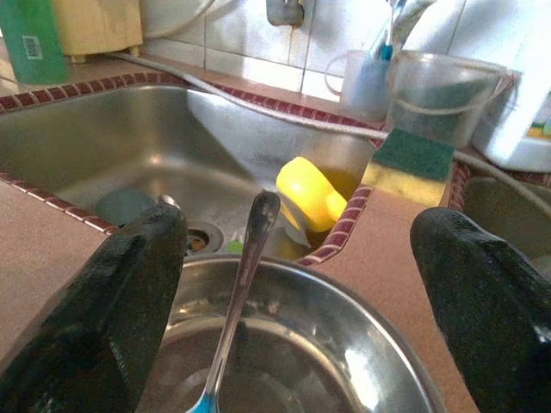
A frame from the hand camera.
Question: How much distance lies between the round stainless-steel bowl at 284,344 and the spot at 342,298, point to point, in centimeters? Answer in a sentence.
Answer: Measured point to point, the round stainless-steel bowl at 284,344 and the spot at 342,298 are 3.7 centimeters apart.

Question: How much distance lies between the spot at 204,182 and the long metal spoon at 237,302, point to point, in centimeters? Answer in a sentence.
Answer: Measured point to point, the spot at 204,182 and the long metal spoon at 237,302 are 43.2 centimeters apart.

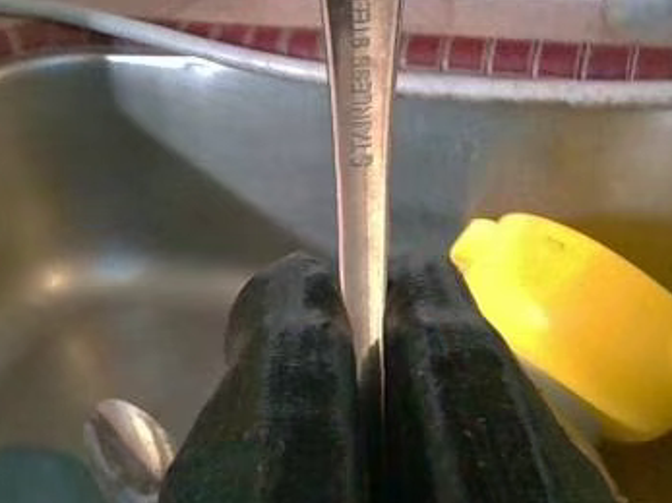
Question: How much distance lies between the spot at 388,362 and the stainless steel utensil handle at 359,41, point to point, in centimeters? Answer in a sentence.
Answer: Measured point to point, the spot at 388,362 and the stainless steel utensil handle at 359,41 are 4.0 centimeters apart.

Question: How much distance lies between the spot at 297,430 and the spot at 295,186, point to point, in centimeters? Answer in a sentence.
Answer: Measured point to point, the spot at 297,430 and the spot at 295,186 are 33.1 centimeters apart.

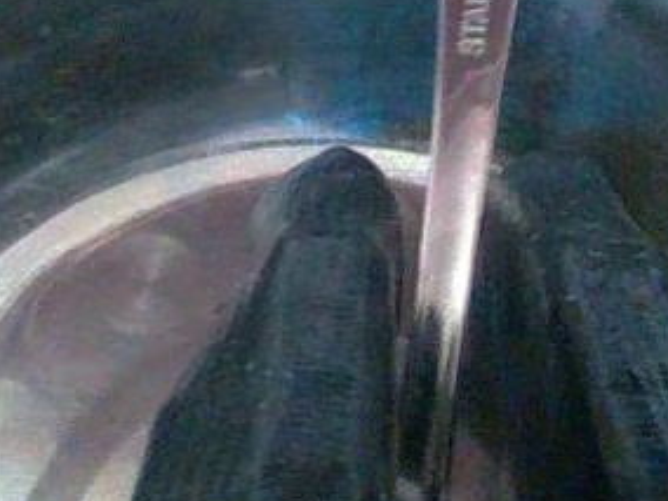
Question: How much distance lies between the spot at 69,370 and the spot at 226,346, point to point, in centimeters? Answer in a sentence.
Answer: Measured point to point, the spot at 69,370 and the spot at 226,346 are 6.3 centimeters apart.

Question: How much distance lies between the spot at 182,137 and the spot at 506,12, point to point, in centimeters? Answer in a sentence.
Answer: Measured point to point, the spot at 182,137 and the spot at 506,12 are 6.3 centimeters apart.

